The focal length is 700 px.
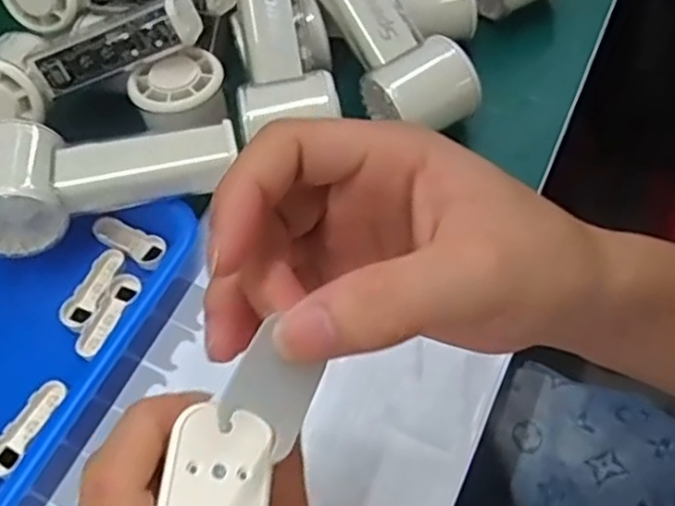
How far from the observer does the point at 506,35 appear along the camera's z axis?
0.492 m

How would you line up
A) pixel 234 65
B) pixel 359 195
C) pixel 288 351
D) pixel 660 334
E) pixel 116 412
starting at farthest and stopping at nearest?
1. pixel 234 65
2. pixel 116 412
3. pixel 660 334
4. pixel 359 195
5. pixel 288 351

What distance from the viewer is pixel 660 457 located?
0.464 metres

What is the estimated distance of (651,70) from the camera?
73.2cm

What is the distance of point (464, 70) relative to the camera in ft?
1.352

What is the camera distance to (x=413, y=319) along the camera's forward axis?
182 mm

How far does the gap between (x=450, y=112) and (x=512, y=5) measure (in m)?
0.127

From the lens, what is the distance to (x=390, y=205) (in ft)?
0.691

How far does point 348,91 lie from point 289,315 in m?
0.322

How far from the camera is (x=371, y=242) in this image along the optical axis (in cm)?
22.6

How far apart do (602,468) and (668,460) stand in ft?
0.136

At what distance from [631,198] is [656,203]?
0.092 ft

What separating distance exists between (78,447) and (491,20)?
386 mm

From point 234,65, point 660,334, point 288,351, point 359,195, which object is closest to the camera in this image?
point 288,351

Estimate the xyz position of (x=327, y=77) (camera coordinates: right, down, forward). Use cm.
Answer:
(-0.6, -10.8, 42.1)

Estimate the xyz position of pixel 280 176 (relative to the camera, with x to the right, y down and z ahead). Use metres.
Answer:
(-0.015, -0.021, 0.188)

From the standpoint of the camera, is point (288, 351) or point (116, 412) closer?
point (288, 351)

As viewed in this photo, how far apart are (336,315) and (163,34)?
0.281m

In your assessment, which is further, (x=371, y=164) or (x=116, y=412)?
(x=116, y=412)

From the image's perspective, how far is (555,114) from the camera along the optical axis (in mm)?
466

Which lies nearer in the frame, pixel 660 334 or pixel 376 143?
pixel 376 143

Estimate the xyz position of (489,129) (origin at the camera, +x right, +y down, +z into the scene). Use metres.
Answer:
(0.102, -0.084, 0.464)

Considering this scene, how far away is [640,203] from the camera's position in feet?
2.722
